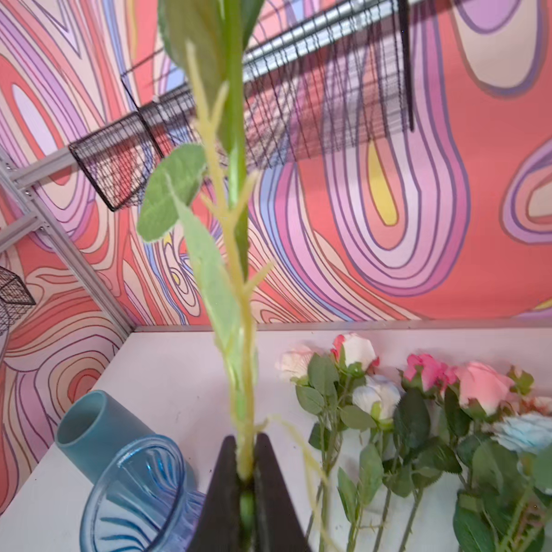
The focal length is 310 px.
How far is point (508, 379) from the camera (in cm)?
36.4
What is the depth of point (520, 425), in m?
0.302
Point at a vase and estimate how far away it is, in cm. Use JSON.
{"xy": [144, 504], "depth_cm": 30.3}
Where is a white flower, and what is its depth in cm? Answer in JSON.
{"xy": [380, 392], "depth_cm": 41.7}
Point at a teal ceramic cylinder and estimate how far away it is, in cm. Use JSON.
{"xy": [98, 426], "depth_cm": 35.8}
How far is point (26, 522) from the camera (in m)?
0.560
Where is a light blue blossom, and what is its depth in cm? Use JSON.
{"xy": [524, 434], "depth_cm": 29.8}
